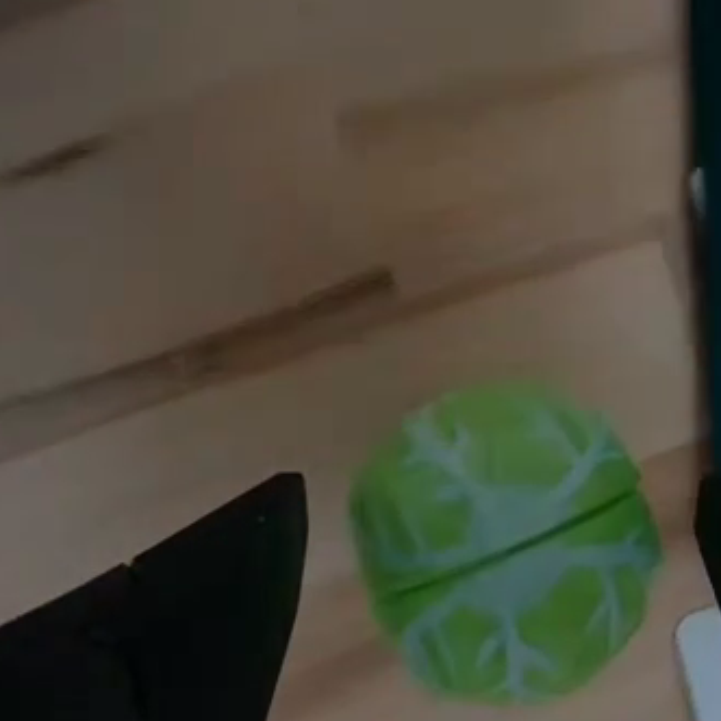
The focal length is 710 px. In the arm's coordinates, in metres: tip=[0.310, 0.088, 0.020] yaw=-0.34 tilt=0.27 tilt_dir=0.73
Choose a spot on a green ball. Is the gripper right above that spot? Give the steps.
Green ball: at (502, 544)
Going straight down, the gripper lands at: (506, 514)
Offset right in the image: about -0.002 m
Offset up in the image: about -0.002 m
Image right, in the arm's axes = (cos(yaw), sin(yaw)) = (cos(-0.34), sin(-0.34)) = (0.943, -0.333)
Image up, in the arm's axes = (-sin(yaw), cos(yaw)) = (0.333, 0.943)
Move = offset right * image right + offset up * image up = -0.002 * (0.943, -0.333) + (-0.002) * (0.333, 0.943) = (-0.003, -0.001) m
Goal = tip + move = (0.310, 0.088) + (-0.003, -0.001) = (0.307, 0.087) m
Distance to move = sqrt((-0.003)^2 + (-0.001)^2) = 0.003 m
Lined up (within 0.02 m)? 0.003 < 0.02, so yes
